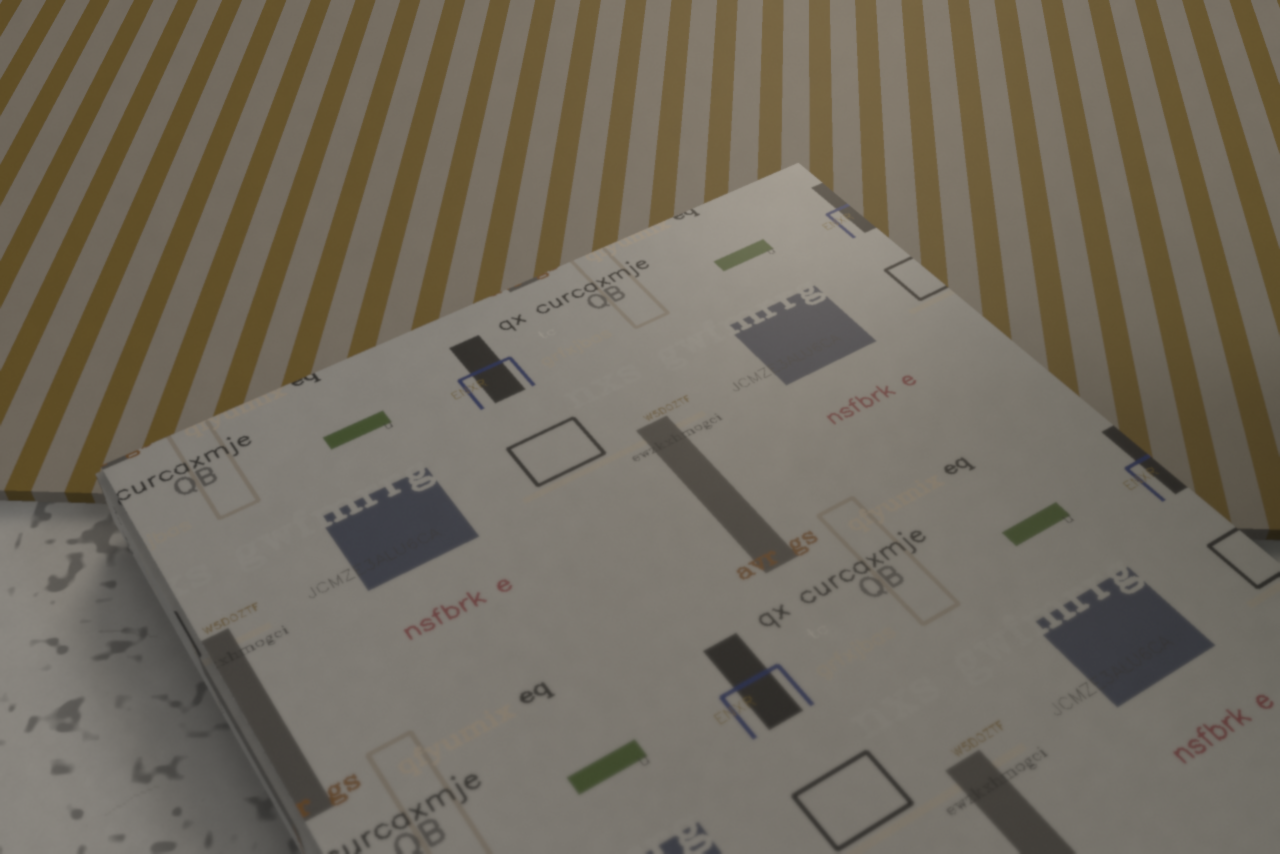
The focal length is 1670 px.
How far into the scene is point column 819, row 263, counting from the camera? Give it in centimetres. Roughly is fine. Answer in JSON. Answer: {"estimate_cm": 25}
How far into the scene is point column 300, row 298, counting from the camera? Give it in centimetres. Roughly is fine. Answer in JSON. Answer: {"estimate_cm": 27}
How far into the scene is point column 462, row 496, counting from the camera? Give it in centimetres. Roughly is fine. Answer in JSON. Answer: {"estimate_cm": 22}
How far into the scene is point column 1245, row 667, counting from the camera? Give it in centimetres. Roughly is fine. Answer in JSON. Answer: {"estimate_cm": 20}
How far into the scene is point column 566, row 623, counting from the camera? Give it in centimetres. Roughly is fine. Answer in JSON. Answer: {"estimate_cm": 21}
How far into the scene is point column 1266, row 548, counting from the camera? Give it in centimetres. Roughly is fine. Answer in JSON. Answer: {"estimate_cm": 23}
How far from the camera would you say point column 293, row 713 is? Give it in centimetres. Roughly is fine. Answer in JSON. Answer: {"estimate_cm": 20}
How far do you reckon point column 1266, row 548 is from point column 566, row 623? Give it in centimetres. Roughly is fine. Answer in JSON. Answer: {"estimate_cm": 10}
